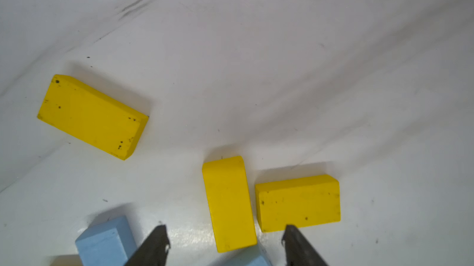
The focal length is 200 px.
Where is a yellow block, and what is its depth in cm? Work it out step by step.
Pixel: (77, 109)
Opposite edges: (80, 139), (103, 94)
Span in pixels = √((103 - 80)² + (139 - 94)²) = 51 px
True span ≈ 3.1 cm
Depth = focal length × true span / span in pixels = 200 × 3.1 / 51 = 12.2 cm
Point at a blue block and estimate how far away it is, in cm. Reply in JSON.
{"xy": [105, 243], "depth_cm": 13.8}
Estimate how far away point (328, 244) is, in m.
0.168
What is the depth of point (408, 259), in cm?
17.6
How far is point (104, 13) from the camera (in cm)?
13.7
